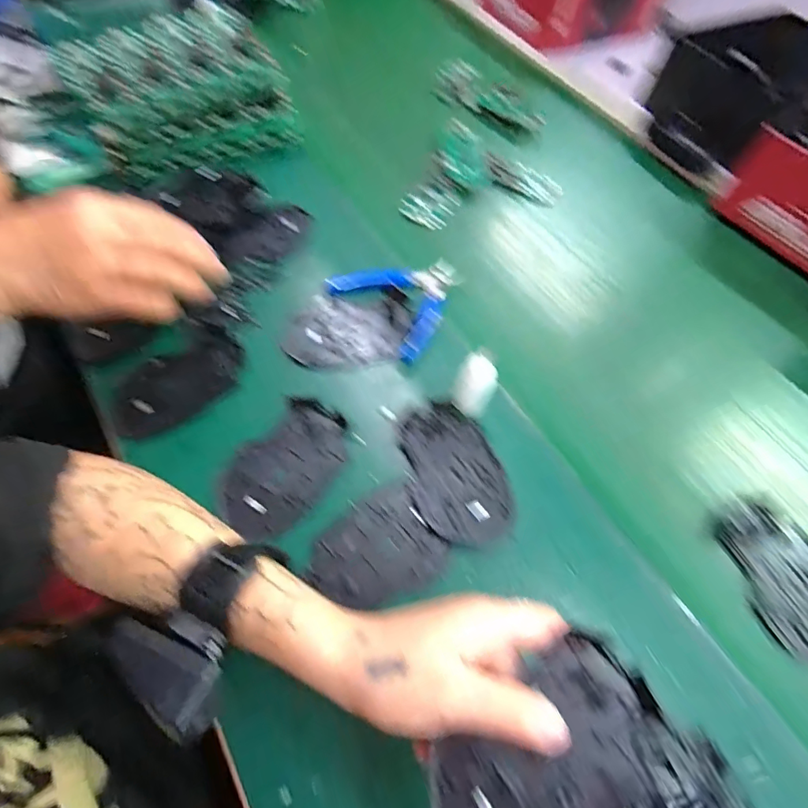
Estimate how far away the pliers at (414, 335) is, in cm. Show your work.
Edge pixels: (328, 278), (417, 359)
Actual size across the line of sight ~ 11.4 cm
Size in the image = sqrt((417 - 328)**2 + (359 - 278)**2) = 120 px
Focal length ~ 450 px
Distance from the camera = focal length * actual size / size in the image = 450 * 11.4 / 120 = 42.8 cm
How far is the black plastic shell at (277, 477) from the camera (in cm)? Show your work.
Edge pixels: (339, 413), (229, 525)
Actual size across the line of sight ~ 12.2 cm
Size in the image = sqrt((339 - 229)**2 + (525 - 413)**2) = 157 px
Distance from the camera = focal length * actual size / size in the image = 450 * 12.2 / 157 = 35.0 cm
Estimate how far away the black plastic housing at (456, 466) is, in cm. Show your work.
Edge pixels: (416, 408), (492, 543)
Actual size across the line of sight ~ 12.0 cm
Size in the image = sqrt((492 - 416)**2 + (543 - 408)**2) = 155 px
Distance from the camera = focal length * actual size / size in the image = 450 * 12.0 / 155 = 34.8 cm
